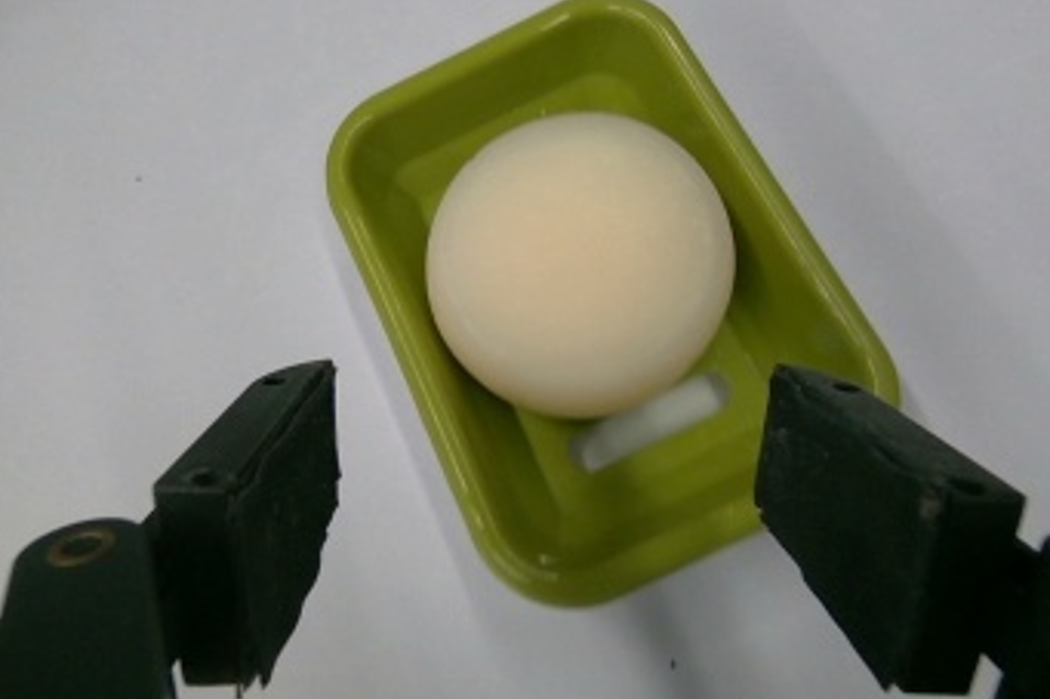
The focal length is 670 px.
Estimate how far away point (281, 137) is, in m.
0.208
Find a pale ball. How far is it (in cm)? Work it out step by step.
Location: (580, 278)
Opposite edges: (471, 372), (688, 154)
Size in the image = sqrt((688 - 471)^2 + (372 - 154)^2) = 308 px
Physical size: about 6.5 cm
Distance from the camera = focal length * physical size / size in the image = 670 * 6.5 / 308 = 14.1 cm
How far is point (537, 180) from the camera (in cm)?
14.0
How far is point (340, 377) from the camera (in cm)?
18.7
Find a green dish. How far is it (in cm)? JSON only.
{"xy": [386, 183], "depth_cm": 17.7}
